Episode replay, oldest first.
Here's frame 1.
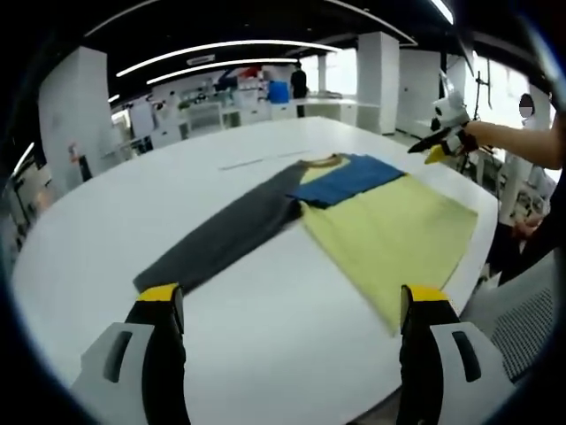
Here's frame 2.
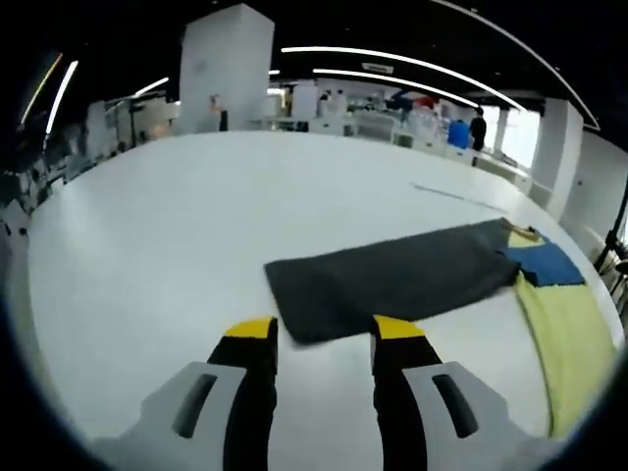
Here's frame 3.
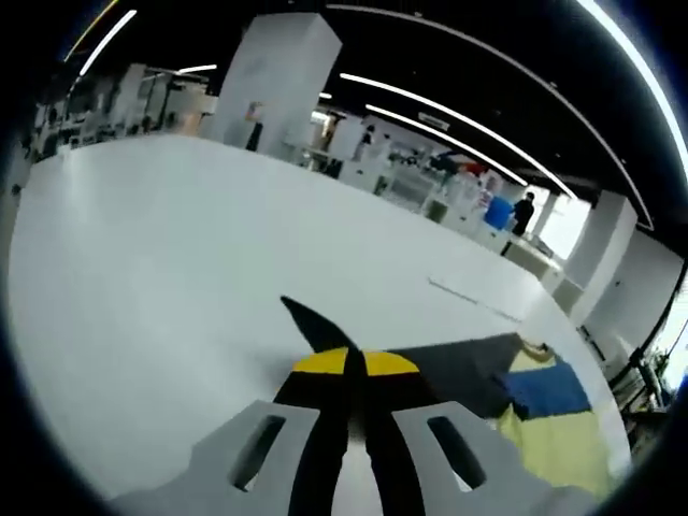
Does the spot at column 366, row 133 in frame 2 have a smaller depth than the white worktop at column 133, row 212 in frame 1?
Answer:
nope
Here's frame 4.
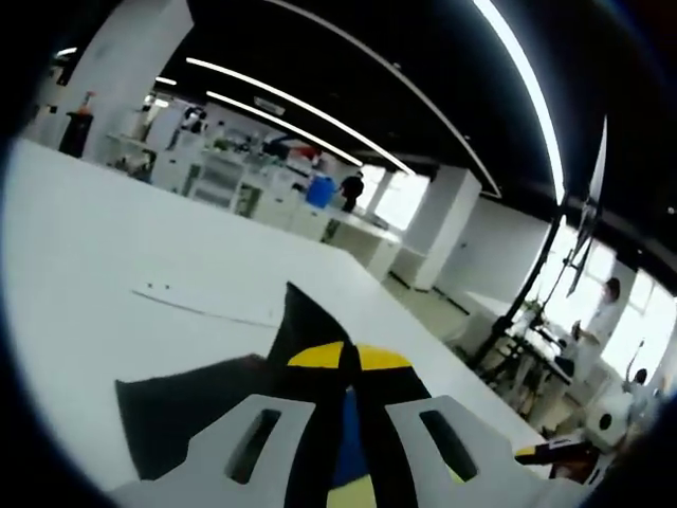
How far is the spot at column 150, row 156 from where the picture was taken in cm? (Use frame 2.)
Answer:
~64.0 cm
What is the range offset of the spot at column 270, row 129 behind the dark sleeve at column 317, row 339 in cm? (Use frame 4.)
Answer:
~545.9 cm
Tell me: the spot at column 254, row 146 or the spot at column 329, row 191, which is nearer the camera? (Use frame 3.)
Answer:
the spot at column 329, row 191
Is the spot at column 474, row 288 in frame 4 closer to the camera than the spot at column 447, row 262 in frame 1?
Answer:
nope
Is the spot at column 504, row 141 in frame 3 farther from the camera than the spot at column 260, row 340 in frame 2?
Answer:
yep
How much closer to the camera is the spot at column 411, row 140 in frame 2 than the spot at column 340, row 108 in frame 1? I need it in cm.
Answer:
62.5 cm
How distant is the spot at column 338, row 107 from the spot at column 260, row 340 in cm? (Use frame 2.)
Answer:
~243.4 cm
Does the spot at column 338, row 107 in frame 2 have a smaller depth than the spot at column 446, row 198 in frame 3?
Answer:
yep
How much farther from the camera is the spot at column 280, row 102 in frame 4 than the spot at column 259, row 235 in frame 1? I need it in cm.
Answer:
467.1 cm
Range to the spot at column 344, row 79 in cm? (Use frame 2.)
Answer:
~522.0 cm
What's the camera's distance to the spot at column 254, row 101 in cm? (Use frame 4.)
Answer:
~492.8 cm
